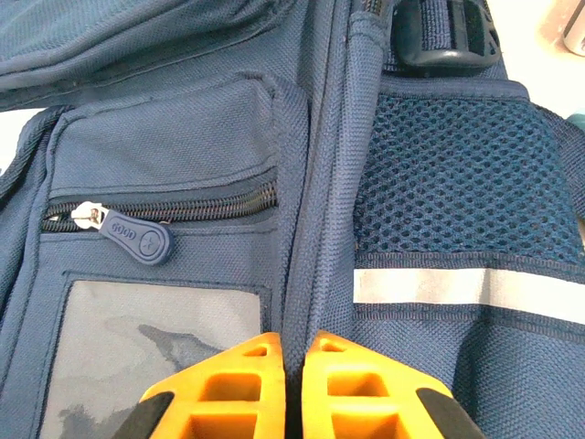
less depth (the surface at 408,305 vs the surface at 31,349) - The surface at 408,305
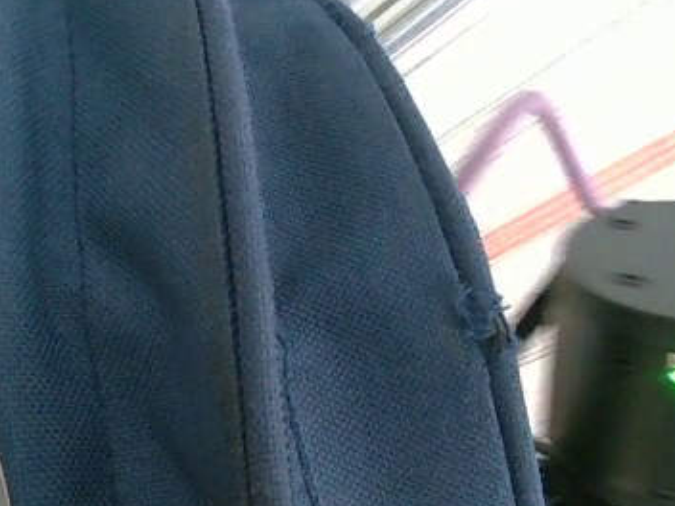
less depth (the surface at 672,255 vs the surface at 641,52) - The surface at 672,255
